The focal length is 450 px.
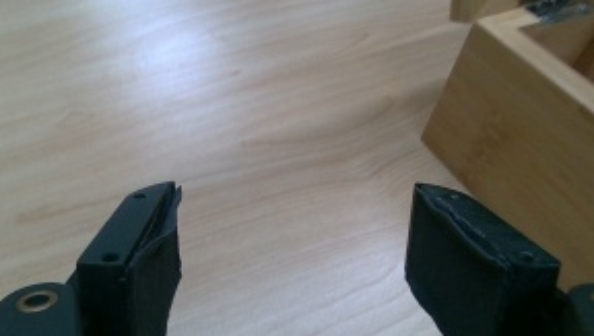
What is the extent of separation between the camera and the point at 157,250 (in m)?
0.078

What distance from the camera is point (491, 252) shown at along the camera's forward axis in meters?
0.076

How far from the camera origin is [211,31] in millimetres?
308

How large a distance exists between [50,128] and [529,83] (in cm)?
23.3

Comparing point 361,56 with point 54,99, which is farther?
point 361,56

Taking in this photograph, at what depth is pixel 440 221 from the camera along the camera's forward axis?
3.57 inches

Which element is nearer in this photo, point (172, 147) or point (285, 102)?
point (172, 147)

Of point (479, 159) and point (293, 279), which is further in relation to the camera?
point (479, 159)

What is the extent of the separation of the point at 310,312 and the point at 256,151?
0.092 meters

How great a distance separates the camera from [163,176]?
22.4 centimetres

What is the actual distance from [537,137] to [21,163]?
0.791ft

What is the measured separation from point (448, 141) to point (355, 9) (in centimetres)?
14.9

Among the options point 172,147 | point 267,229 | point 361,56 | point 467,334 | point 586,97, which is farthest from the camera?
point 361,56

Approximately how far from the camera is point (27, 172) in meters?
0.216

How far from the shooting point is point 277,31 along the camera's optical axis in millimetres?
314

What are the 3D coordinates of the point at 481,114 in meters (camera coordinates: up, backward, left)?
(0.024, -0.215, -0.084)

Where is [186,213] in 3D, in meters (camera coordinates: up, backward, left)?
(-0.022, -0.211, 0.053)

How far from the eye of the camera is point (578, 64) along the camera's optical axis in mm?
249

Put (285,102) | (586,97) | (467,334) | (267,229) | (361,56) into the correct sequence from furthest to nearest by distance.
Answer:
(361,56) > (285,102) > (267,229) > (586,97) > (467,334)

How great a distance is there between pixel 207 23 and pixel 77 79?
0.098 metres

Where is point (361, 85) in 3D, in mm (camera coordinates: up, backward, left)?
(51, -284, -39)

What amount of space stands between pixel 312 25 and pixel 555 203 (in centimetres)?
19.8

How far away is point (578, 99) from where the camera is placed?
0.174m
